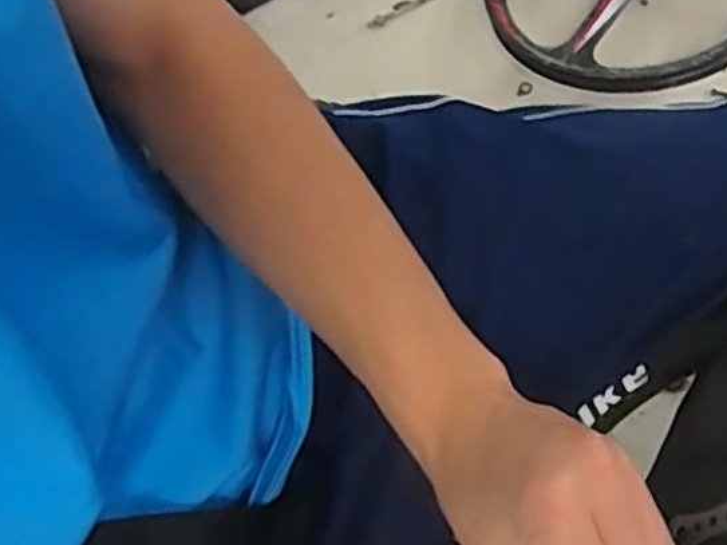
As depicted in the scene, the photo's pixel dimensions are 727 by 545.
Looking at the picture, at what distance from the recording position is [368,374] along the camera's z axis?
0.390 metres

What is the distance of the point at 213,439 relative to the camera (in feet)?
1.489

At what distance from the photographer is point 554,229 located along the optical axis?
0.479m

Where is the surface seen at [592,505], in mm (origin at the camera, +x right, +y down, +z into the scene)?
(85, 86, 311)

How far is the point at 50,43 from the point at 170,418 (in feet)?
0.642

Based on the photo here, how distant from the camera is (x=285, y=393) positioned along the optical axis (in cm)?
48.0

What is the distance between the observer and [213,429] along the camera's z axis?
0.455m

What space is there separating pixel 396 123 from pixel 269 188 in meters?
0.153

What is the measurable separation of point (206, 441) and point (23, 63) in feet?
0.695

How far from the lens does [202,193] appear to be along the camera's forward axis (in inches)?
16.06

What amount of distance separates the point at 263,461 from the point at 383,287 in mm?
137

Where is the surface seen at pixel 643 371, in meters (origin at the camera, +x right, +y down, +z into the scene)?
(0.179, 0.065, 0.523)

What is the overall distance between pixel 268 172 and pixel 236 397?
131 millimetres

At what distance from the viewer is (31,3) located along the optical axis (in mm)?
306

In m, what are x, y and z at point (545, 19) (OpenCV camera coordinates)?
(0.256, -0.360, 1.150)

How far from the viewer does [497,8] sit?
42.74 inches

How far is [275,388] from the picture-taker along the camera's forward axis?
0.472 m
